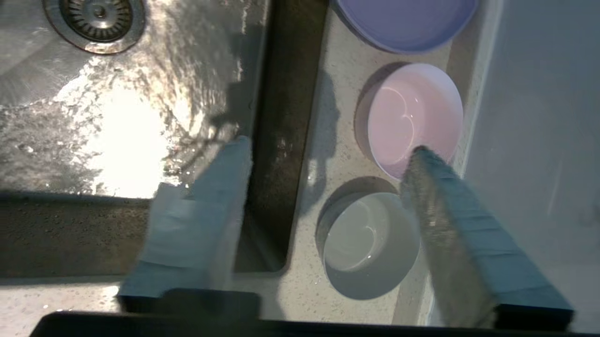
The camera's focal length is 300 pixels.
Between the spot at pixel (339, 47) and the spot at pixel (219, 40), the lens is nearest to the spot at pixel (339, 47).
The spot at pixel (416, 40) appears at a camera distance of 0.324 m.
The distance from the camera to the spot at pixel (226, 30) is 0.482 m.
The distance from the camera to the spot at pixel (456, 20) is 0.331 m.
The estimated depth of the spot at pixel (241, 283) from the camera is 0.326 m.
The spot at pixel (363, 210) appears at a camera distance of 0.366 m.
